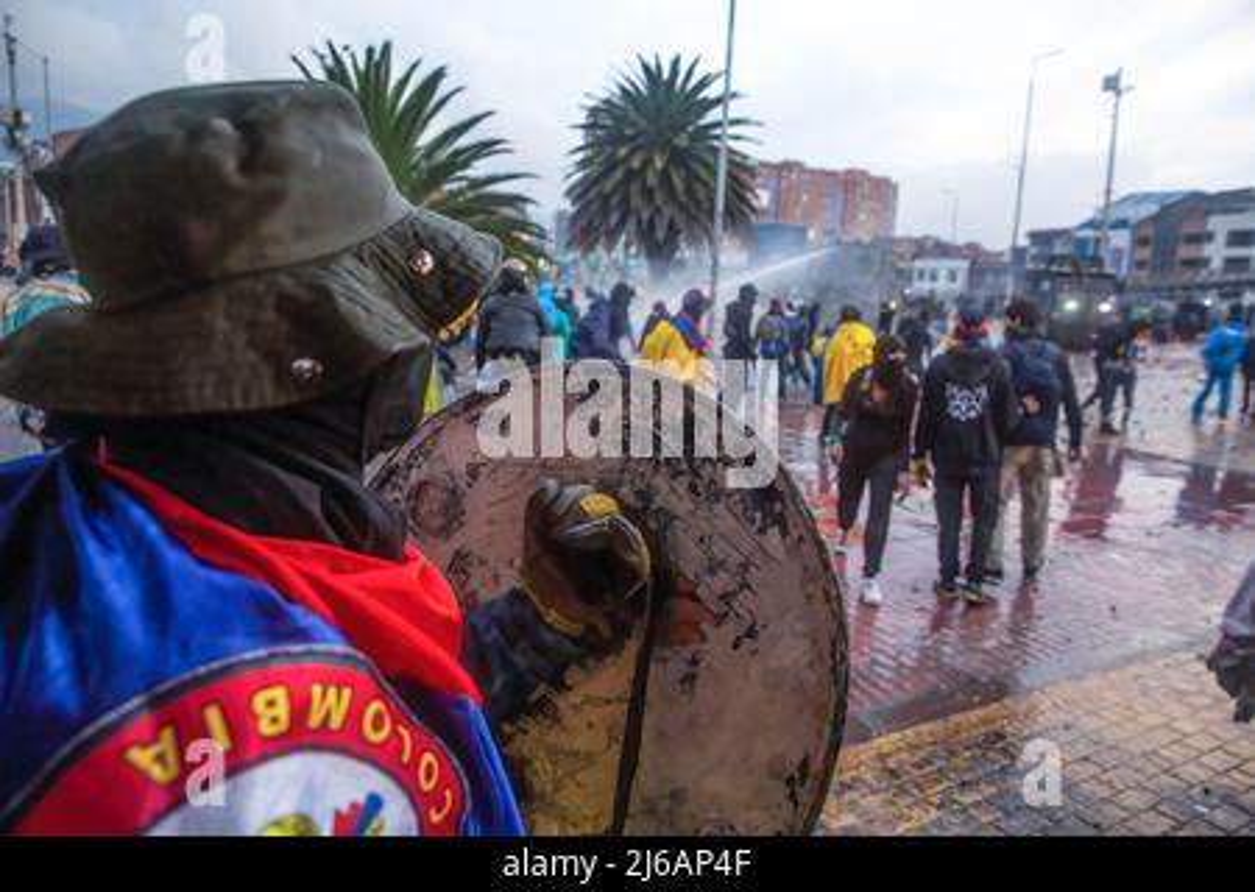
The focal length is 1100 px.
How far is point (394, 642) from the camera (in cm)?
84.4
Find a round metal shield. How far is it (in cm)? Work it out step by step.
Pixel: (704, 636)
Endpoints: (503, 397), (799, 832)
Span in the image = sqrt((799 - 503)**2 + (832 - 397)**2) = 526 px
Real span ~ 58.5 cm
Distance from the camera = focal length * real span / span in the image = 1100 * 58.5 / 526 = 122.3 cm
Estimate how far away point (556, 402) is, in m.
1.261
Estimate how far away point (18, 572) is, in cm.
76.8
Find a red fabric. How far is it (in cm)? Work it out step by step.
Pixel: (336, 589)
Endpoints: (101, 466), (478, 692)
Span in the image = sqrt((478 - 101)**2 + (692 - 466)**2) = 440 px
Real span ~ 33.6 cm
Distance from the camera = focal length * real span / span in the image = 1100 * 33.6 / 440 = 84.0 cm
